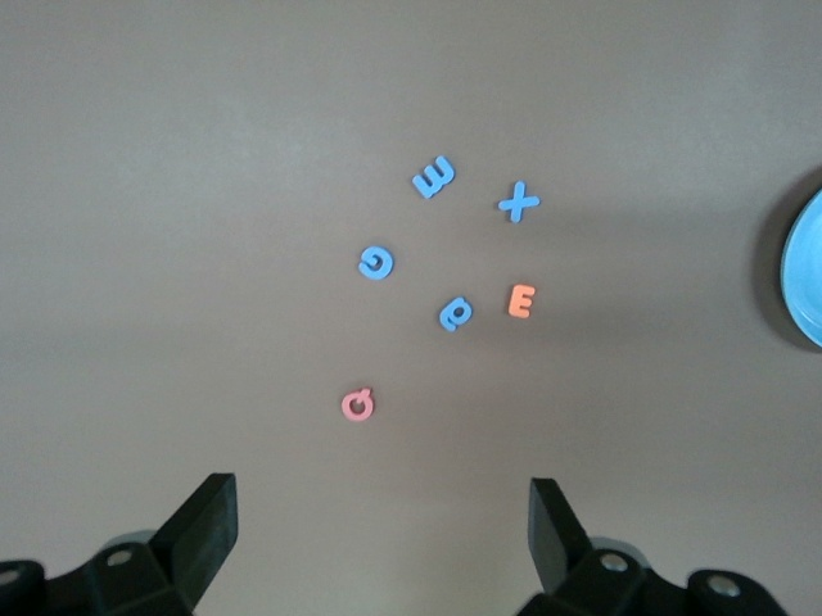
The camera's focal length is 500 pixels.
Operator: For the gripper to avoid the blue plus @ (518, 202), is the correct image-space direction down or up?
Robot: down
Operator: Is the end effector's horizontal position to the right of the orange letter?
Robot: no
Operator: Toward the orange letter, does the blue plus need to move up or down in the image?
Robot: down
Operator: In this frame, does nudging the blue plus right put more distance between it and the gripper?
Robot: yes
